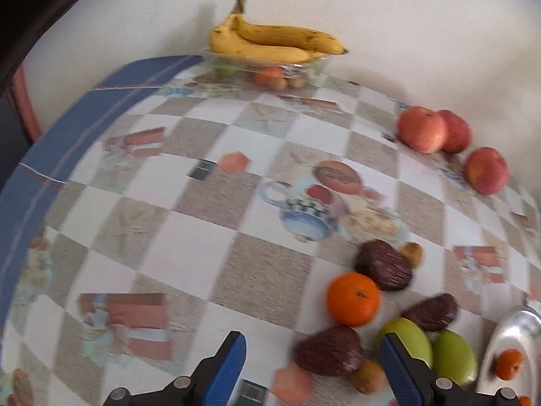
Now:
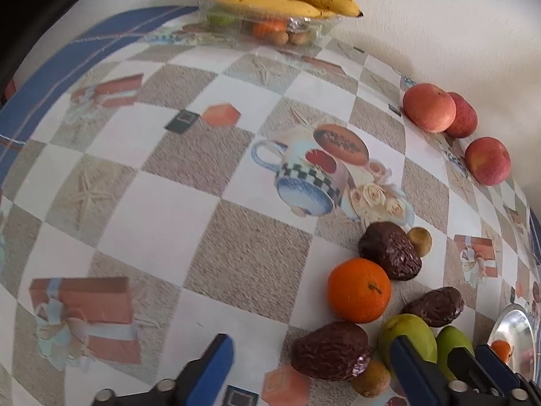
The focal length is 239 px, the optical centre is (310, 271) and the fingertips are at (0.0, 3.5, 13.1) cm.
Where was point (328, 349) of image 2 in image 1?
[323, 346]
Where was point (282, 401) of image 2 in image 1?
[288, 395]
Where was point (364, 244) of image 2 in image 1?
[357, 261]
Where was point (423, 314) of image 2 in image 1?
[416, 318]
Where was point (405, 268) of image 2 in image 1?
[394, 278]
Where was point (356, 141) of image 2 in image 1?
[350, 173]
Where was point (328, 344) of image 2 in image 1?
[323, 342]
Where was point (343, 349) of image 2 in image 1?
[335, 346]
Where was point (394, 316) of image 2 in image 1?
[389, 321]
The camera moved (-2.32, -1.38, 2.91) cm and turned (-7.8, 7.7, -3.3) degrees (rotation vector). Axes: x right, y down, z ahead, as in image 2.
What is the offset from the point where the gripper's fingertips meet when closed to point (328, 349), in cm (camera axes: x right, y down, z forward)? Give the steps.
Match in image 1: (323, 346)
Lens distortion: small
Corrected for the turn = (323, 346) rotated by (7.8, -7.7, 3.3) degrees = (288, 311)
Disparity in x = 288 − 328 = -40 px
Pixels from centre = 288 − 310 = -22 px
Depth = (focal length × move right − pixels from centre × move ahead) / disparity = (239 × (-2.32) − (-22) × 2.91) / (-40) = (-554.48 − (-64.02)) / (-40) = -490.46 / (-40) = 12.3 cm
Right of the camera ≈ 1.0 cm
Down from the camera ≈ 4.2 cm
From the fingertips = (right, down, depth) − fingertips = (1.0, 4.2, 12.3) − (0.0, 3.5, 13.1) = (1.0, 0.7, -0.8) cm
Between the fingers? yes
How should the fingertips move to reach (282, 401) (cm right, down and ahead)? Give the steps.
Match in image 1: (288, 395)
Lens distortion: large, but it has little effect on this depth
Corrected for the turn = (288, 395) rotated by (7.8, -7.7, 3.3) degrees = (251, 356)
Disparity in y = 356 − 401 = -45 px
Pixels from centre = 356 − 271 = 85 px
Depth = (focal length × move down − pixels from centre × move ahead) / disparity = (239 × (-1.38) − 85 × 2.91) / (-45) = (-329.82 − 247.35) / (-45) = -577.17 / (-45) = 12.8 cm
Right of the camera ≈ -1.7 cm
Down from the camera ≈ 7.8 cm
From the fingertips = (right, down, depth) − fingertips = (-1.7, 7.8, 12.8) − (0.0, 3.5, 13.1) = (-1.7, 4.3, -0.3) cm
Between the fingers? no
